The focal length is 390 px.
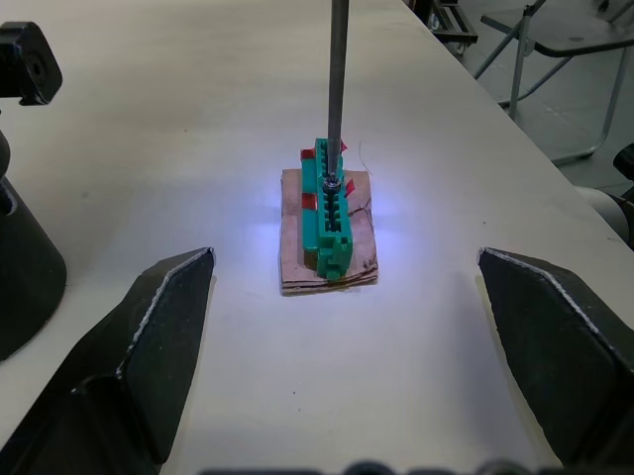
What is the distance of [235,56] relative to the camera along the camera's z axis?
0.629 feet

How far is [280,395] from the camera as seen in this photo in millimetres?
81

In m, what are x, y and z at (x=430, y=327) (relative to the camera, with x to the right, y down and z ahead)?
(0.027, 0.022, 0.093)

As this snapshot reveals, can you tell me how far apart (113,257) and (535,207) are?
12.5 cm

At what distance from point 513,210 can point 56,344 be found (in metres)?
0.128

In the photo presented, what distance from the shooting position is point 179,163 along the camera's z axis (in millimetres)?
134

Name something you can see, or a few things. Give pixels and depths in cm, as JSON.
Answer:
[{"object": "small green block", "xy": [328, 219], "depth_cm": 10.1}]

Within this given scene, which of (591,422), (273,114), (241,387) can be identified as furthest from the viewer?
(273,114)

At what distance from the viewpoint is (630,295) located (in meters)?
0.098

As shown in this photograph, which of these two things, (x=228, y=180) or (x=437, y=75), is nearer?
(x=228, y=180)

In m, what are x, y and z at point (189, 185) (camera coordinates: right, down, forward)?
(-0.041, -0.016, 0.127)

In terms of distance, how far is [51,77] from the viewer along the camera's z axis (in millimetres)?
78

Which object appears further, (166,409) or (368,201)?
(368,201)

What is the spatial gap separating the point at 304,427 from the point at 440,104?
0.138 metres

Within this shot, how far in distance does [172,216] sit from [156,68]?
0.103m

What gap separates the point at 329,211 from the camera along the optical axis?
10.4cm

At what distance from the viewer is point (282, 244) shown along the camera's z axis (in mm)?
108

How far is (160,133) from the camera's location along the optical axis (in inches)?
5.77
